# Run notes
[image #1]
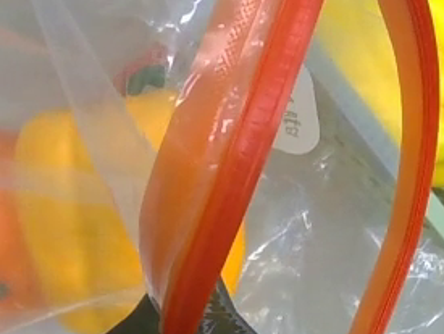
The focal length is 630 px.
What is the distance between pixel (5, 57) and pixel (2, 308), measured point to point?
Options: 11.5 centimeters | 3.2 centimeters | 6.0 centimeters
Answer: 11.5 centimeters
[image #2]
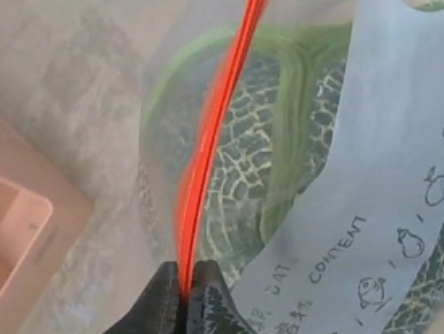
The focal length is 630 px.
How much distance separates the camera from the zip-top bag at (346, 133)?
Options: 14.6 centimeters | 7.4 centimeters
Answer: 14.6 centimeters
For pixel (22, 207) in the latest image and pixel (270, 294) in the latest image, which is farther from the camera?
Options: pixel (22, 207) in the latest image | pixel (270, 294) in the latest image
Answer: pixel (22, 207) in the latest image
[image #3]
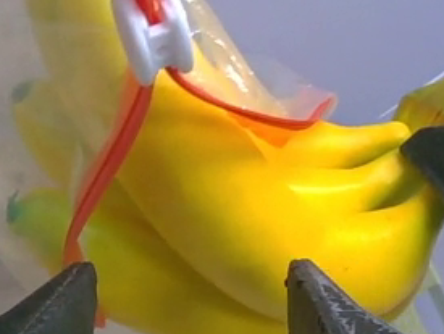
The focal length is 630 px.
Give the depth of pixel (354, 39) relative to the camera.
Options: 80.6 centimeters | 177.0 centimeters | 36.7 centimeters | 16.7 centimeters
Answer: 80.6 centimeters
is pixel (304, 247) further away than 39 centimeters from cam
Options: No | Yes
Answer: No
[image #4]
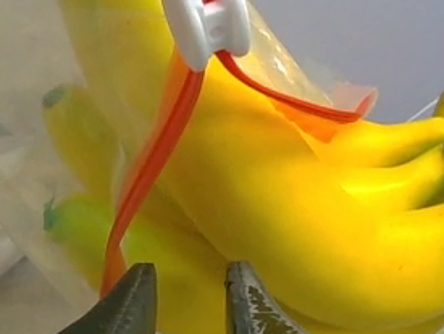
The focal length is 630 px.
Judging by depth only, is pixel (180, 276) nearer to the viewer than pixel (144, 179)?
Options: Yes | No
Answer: No
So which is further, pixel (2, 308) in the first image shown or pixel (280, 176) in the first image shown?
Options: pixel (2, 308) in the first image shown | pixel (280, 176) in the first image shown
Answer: pixel (280, 176) in the first image shown
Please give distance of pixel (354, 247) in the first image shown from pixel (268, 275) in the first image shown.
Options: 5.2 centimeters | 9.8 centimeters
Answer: 5.2 centimeters
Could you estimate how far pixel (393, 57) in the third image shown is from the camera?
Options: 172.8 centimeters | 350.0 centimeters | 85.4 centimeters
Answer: 85.4 centimeters
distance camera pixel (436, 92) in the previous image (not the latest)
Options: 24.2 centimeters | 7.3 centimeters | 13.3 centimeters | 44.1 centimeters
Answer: 24.2 centimeters
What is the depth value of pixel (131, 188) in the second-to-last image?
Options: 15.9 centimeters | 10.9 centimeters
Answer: 15.9 centimeters
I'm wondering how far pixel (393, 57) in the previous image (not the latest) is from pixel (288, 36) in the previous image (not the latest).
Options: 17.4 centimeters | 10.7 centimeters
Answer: 17.4 centimeters
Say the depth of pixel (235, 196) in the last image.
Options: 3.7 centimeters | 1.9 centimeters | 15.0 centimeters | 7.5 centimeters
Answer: 15.0 centimeters
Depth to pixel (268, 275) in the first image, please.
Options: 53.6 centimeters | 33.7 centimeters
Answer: 33.7 centimeters
